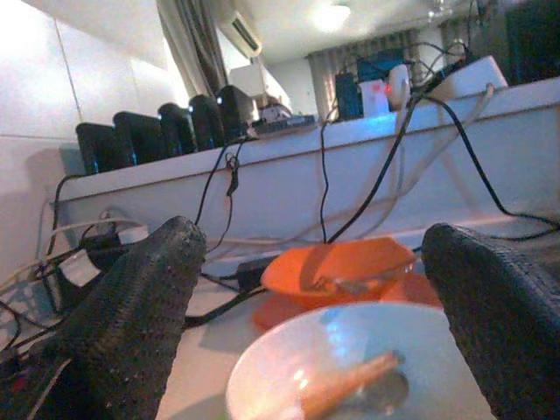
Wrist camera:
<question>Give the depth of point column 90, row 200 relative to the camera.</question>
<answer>66.8 centimeters</answer>
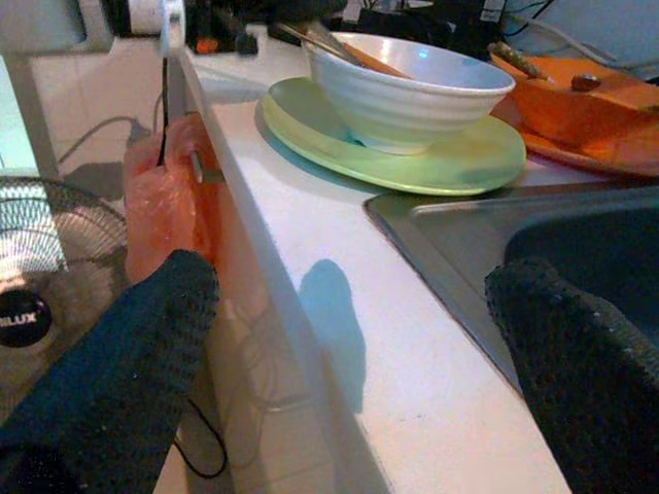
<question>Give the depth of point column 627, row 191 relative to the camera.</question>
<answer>33.9 centimeters</answer>
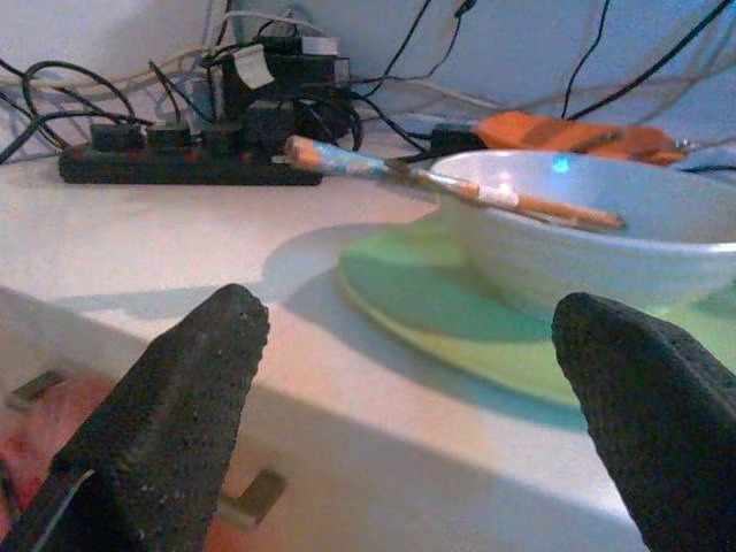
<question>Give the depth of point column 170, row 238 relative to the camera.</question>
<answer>33.2 centimeters</answer>
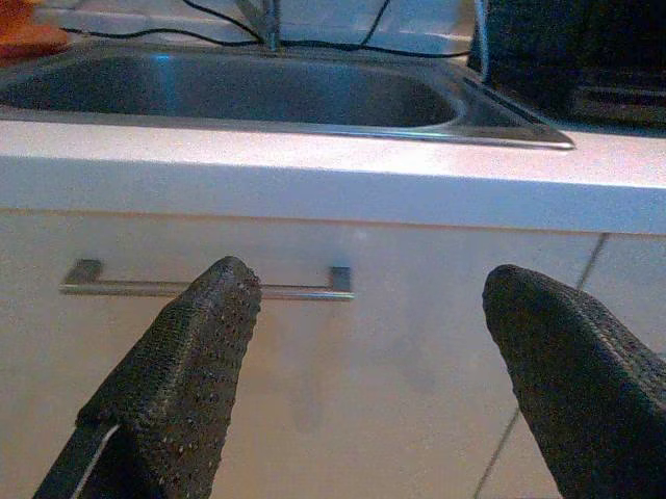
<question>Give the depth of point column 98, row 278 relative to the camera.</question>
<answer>29.5 centimeters</answer>
